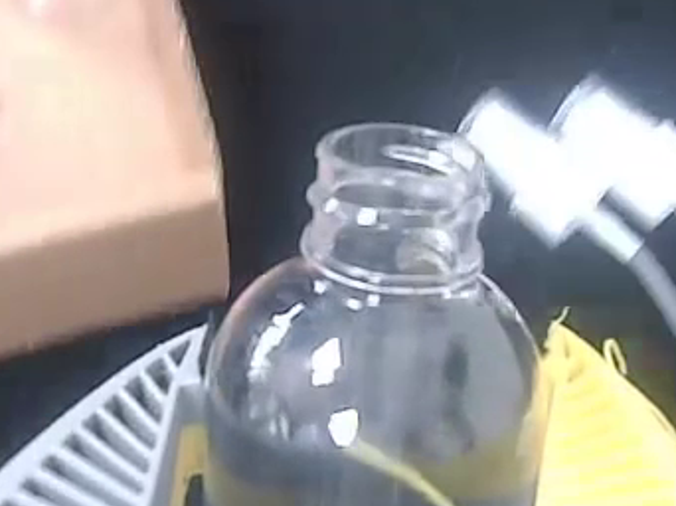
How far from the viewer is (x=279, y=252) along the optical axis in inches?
10.02

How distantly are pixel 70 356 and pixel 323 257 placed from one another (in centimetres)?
14.9

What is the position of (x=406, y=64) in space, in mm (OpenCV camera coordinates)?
(22, -61, 288)

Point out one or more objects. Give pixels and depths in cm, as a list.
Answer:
- open bottle [398, 192]: 10.3 cm

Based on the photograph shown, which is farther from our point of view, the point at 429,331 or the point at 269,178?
the point at 269,178

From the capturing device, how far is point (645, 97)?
11.17 inches

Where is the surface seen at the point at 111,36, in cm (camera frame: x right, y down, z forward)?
(-7.3, -7.0, 28.9)

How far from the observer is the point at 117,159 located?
0.875ft

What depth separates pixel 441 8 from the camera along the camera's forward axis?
0.981 ft

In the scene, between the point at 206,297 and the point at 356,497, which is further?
the point at 206,297

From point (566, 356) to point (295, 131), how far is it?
16.8cm

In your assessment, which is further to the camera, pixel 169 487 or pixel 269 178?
pixel 269 178

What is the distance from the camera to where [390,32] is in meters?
0.293

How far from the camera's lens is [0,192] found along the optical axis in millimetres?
261

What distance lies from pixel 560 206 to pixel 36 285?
0.485ft

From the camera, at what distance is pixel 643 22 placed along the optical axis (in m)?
0.298

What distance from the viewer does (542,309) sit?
249 mm
